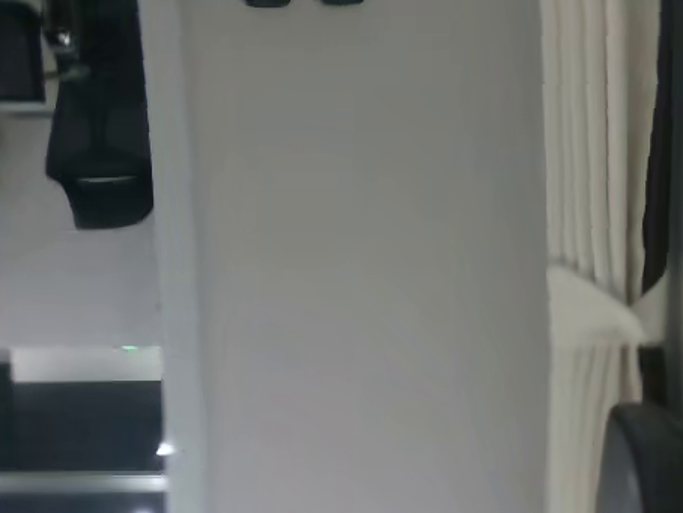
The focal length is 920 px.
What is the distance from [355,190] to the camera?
169.5 centimetres

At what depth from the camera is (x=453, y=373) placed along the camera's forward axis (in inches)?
67.60

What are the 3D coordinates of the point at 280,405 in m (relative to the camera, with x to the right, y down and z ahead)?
(-0.118, 0.289, 1.784)

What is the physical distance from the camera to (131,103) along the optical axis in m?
3.32

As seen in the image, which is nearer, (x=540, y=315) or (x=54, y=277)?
(x=540, y=315)

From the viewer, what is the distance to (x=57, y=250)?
3866mm

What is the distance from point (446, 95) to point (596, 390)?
58.0 cm

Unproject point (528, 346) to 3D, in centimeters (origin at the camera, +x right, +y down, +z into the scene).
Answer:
(34.4, 16.6, 168.4)

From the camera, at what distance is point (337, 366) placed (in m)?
1.75

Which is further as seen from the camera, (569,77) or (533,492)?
(533,492)

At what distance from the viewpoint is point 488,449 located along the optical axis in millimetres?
1726

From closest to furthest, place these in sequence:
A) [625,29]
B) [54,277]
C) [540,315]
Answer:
[625,29]
[540,315]
[54,277]

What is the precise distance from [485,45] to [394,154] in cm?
24.6

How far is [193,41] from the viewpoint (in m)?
1.70

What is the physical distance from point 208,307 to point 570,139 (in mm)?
748

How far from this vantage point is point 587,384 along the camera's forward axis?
158.5 cm

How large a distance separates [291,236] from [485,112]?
1.393ft

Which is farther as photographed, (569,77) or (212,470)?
(212,470)

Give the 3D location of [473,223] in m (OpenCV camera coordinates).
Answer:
(0.239, -0.060, 1.667)

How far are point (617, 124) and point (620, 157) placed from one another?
54mm

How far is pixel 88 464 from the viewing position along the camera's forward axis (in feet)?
12.88

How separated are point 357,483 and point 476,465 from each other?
0.23 metres

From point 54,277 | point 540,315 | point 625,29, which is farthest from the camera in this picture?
point 54,277
